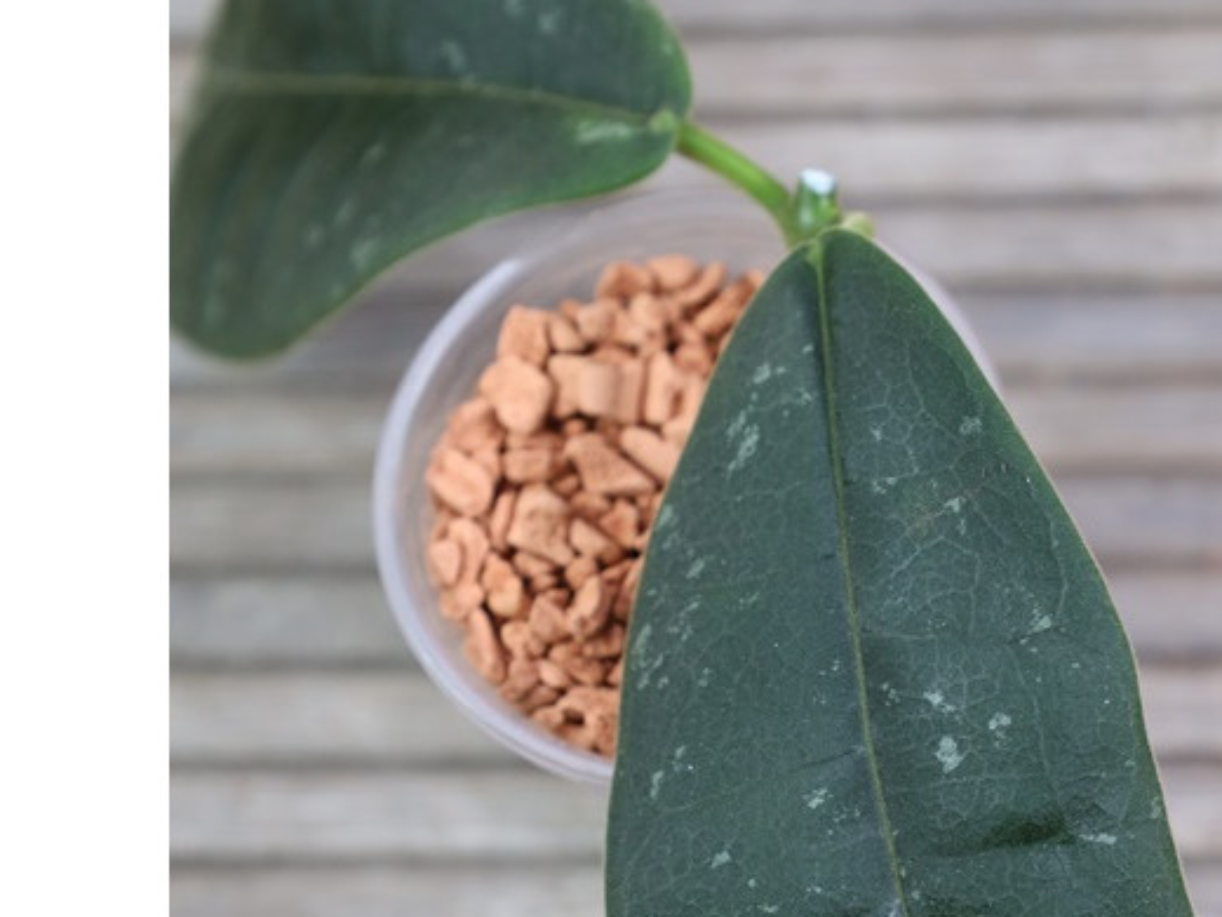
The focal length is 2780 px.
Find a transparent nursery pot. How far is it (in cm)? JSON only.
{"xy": [457, 386], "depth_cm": 40.3}
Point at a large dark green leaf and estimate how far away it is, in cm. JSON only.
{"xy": [400, 85], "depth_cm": 37.1}
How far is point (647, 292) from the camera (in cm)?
39.1
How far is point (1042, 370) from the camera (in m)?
0.417
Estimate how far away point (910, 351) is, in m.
0.331
